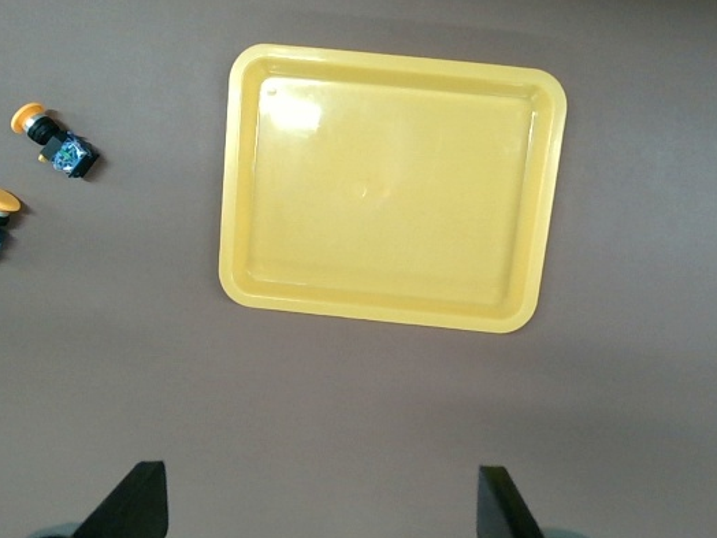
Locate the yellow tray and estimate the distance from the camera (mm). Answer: (x=385, y=186), 565 mm
